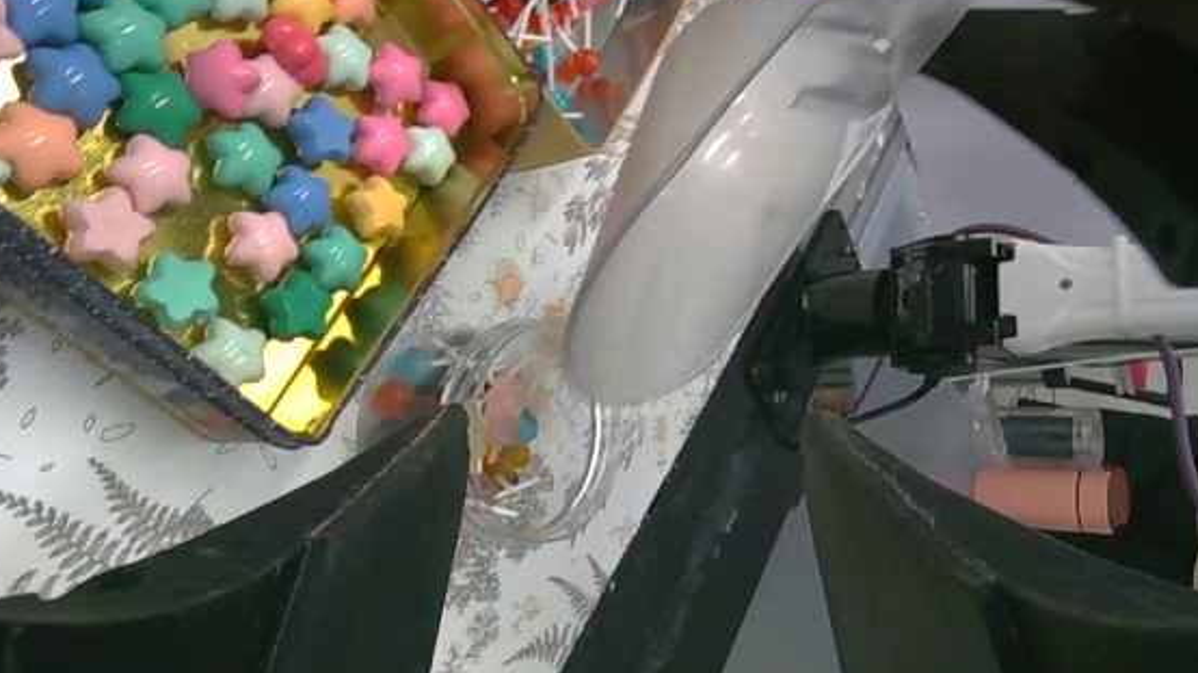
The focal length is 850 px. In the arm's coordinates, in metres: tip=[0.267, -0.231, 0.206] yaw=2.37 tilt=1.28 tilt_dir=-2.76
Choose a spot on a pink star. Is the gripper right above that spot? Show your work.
Pink star: pixel (154, 174)
Where the gripper would land: (148, 448)
Offset right in the image ≈ -0.017 m
Offset up in the image ≈ 0.079 m
Image right, in the arm's axes = (cos(yaw), sin(yaw)) = (cos(2.37), sin(2.37)) = (-0.717, 0.697)
Image up, in the arm's axes = (-sin(yaw), cos(yaw)) = (-0.697, -0.717)
Move = offset right × image right + offset up × image up = -0.017 × (-0.717, 0.697) + 0.079 × (-0.697, -0.717) = (-0.043, -0.068) m
Goal = tip + move = (0.267, -0.231) + (-0.043, -0.068) = (0.224, -0.299) m
Length of the move = √((-0.043)² + (-0.068)²) = 0.080 m
Lined up (within 0.02 m)? 0.080 ≥ 0.02, so no
